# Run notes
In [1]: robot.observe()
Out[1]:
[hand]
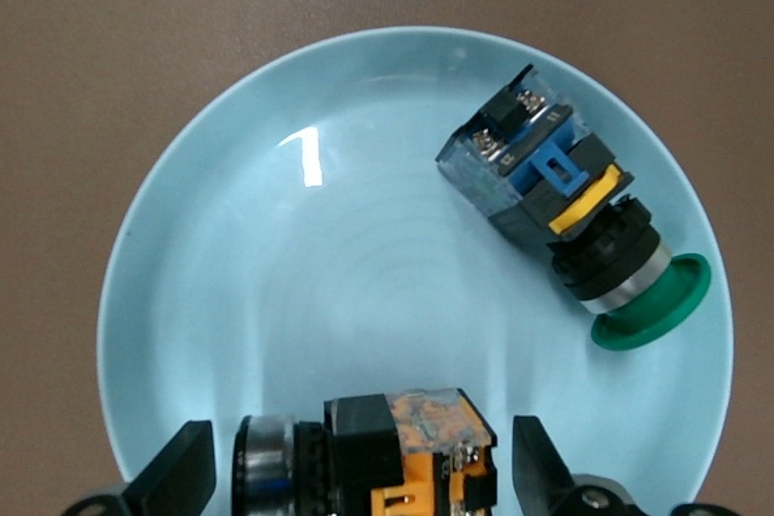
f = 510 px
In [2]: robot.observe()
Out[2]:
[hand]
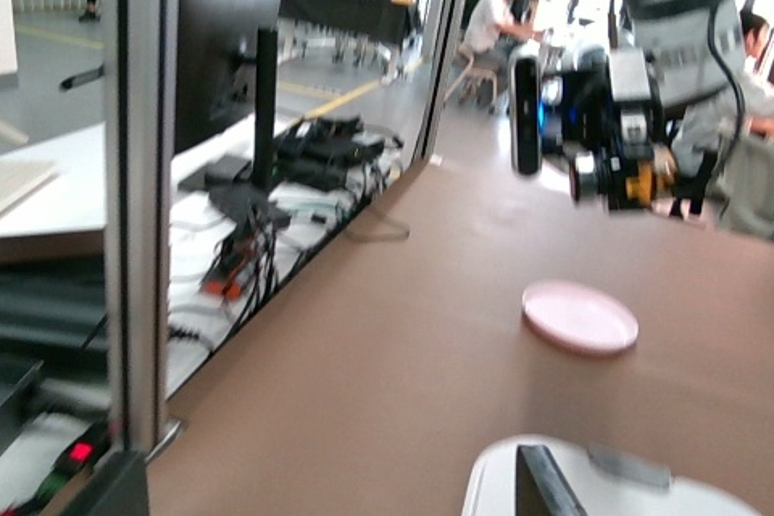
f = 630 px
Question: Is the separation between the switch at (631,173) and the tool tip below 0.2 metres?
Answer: no

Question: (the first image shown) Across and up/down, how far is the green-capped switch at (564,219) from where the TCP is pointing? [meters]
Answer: 0.053 metres right and 0.070 metres up to line up with the green-capped switch at (564,219).

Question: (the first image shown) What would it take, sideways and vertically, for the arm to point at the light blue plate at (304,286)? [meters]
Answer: Move 0.019 metres left and 0.047 metres up to align with the light blue plate at (304,286).

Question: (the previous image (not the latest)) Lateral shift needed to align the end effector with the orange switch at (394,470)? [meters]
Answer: Just about 0.010 metres right.

